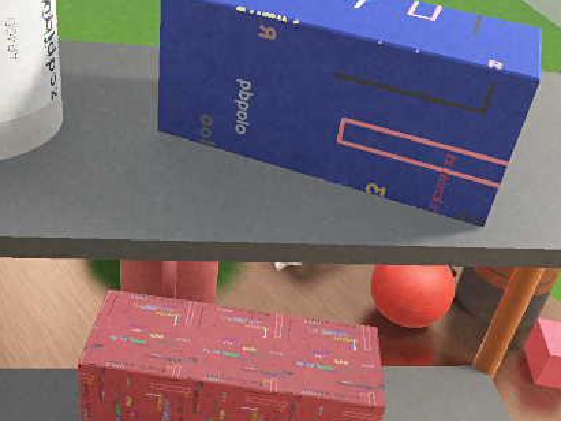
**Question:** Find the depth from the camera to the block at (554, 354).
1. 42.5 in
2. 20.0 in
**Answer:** 2

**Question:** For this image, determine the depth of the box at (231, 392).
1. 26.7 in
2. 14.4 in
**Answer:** 2

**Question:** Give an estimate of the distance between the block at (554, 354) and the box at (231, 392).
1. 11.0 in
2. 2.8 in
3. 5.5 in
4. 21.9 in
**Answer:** 1

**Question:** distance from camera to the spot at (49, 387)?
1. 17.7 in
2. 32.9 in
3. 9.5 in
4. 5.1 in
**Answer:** 1

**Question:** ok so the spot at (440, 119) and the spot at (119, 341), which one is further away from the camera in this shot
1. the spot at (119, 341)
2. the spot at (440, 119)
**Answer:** 1

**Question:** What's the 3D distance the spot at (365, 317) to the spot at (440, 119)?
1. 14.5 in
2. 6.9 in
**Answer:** 1

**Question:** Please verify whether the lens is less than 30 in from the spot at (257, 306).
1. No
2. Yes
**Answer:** 2

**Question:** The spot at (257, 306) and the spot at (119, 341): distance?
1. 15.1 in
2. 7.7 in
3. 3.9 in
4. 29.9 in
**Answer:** 2

